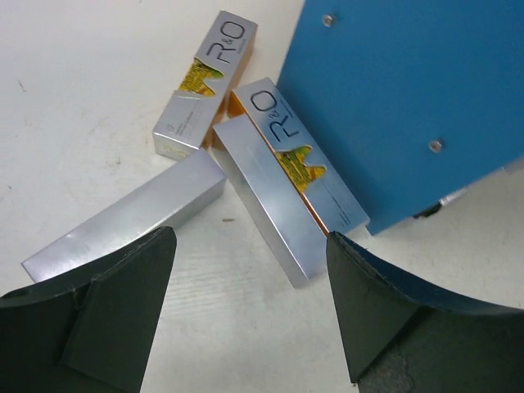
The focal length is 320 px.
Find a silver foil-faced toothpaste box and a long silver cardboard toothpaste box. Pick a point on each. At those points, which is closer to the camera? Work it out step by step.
Silver foil-faced toothpaste box: at (197, 106), depth ≈ 31.4 cm
Long silver cardboard toothpaste box: at (286, 224), depth ≈ 28.3 cm
Compare the depths: 28.3 < 31.4
Closer to the camera: long silver cardboard toothpaste box
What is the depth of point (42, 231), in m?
0.282
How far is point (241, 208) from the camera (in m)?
0.326
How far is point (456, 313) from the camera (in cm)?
5.7
